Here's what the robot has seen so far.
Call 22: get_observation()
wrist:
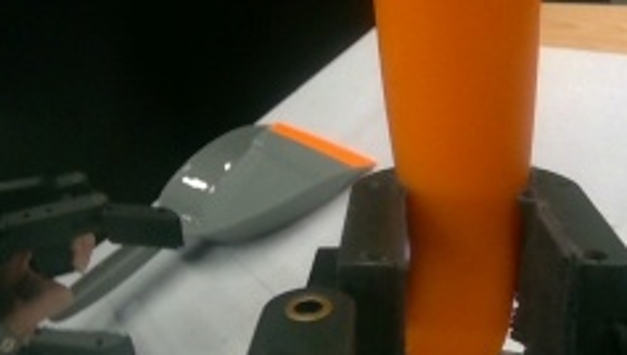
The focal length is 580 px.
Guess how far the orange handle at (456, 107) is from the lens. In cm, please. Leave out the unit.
8.4
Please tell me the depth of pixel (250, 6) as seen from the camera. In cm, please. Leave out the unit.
100.7
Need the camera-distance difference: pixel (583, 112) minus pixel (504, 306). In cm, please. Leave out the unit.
27.4
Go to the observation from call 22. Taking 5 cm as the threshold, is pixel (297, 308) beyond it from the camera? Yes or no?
yes
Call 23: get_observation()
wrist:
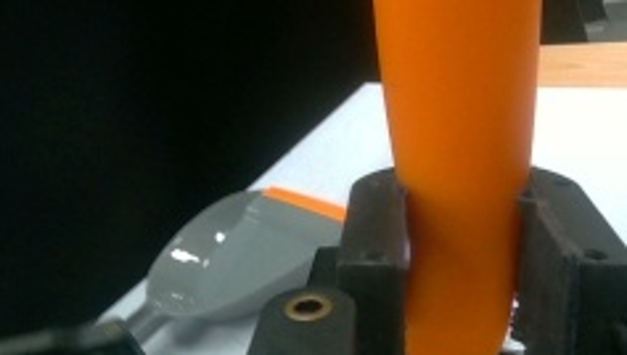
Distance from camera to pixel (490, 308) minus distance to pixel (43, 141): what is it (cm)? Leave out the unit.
-79.4
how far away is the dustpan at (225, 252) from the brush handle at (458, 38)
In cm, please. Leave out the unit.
45.2
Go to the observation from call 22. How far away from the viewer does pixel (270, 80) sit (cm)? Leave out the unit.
106.1
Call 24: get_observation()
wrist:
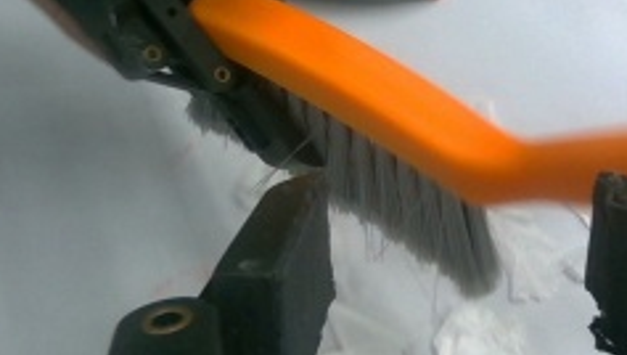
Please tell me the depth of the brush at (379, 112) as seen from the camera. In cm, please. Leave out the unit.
16.7
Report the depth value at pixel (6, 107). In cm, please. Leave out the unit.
34.4
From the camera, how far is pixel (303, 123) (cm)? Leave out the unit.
20.8
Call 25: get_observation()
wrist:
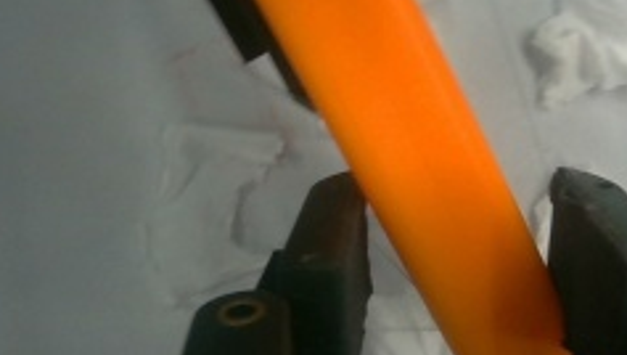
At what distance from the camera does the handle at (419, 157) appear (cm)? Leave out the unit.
8.4
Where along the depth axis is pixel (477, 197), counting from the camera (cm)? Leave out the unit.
8.4
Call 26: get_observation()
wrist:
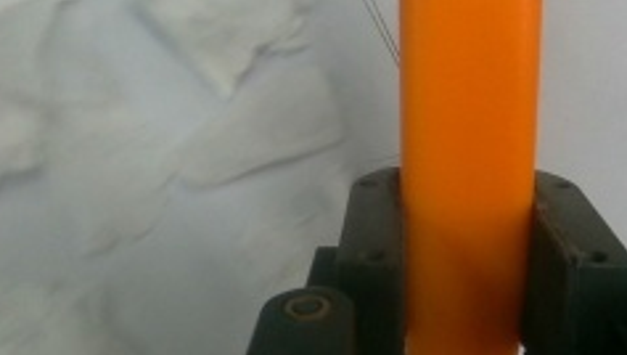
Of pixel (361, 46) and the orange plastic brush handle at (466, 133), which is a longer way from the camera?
pixel (361, 46)
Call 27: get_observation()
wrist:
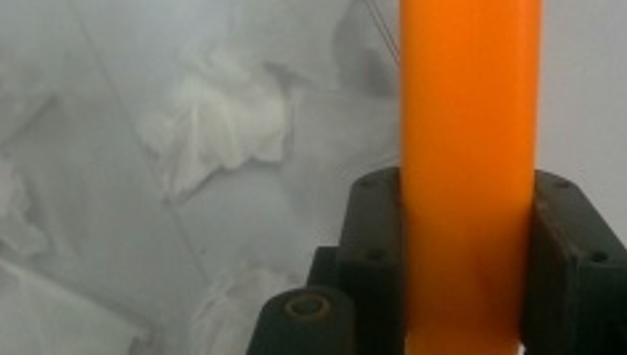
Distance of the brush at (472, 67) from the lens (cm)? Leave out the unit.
8.4
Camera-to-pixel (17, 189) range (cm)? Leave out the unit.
19.9
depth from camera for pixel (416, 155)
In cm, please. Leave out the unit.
8.9
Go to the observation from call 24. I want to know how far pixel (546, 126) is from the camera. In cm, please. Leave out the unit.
34.6
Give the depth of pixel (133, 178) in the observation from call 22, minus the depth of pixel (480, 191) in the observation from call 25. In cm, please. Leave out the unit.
92.1
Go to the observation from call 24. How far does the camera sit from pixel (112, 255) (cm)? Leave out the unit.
29.2
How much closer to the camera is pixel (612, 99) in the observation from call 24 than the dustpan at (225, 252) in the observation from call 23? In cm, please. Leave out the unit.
15.4
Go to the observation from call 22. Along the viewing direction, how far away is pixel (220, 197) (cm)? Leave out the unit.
54.7
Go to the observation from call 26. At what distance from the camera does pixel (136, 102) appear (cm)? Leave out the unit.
20.5
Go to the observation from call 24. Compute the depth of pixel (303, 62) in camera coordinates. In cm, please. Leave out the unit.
17.5
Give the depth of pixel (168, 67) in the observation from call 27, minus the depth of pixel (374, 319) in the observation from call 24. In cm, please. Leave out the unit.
-7.1
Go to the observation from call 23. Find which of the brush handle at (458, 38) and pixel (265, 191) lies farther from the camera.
pixel (265, 191)
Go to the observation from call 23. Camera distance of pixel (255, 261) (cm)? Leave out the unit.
48.2
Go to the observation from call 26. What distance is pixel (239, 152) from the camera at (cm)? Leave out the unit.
20.1
